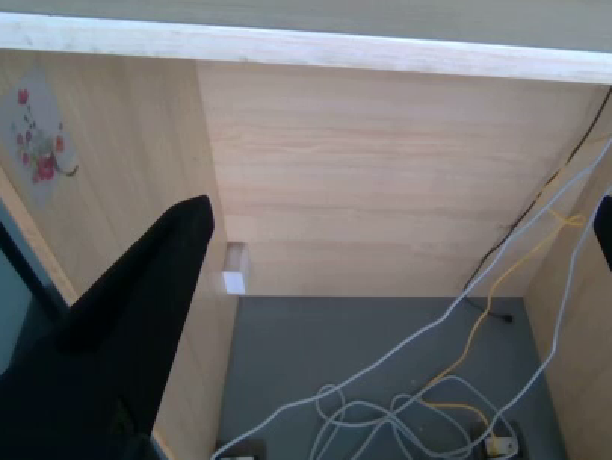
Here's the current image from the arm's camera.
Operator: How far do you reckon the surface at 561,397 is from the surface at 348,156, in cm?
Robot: 72.7 cm
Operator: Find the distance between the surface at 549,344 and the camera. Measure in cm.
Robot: 114.8 cm
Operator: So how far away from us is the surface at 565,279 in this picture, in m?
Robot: 1.078 m
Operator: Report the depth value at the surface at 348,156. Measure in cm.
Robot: 96.8 cm
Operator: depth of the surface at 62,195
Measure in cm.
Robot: 40.6 cm
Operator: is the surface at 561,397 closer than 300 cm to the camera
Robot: yes
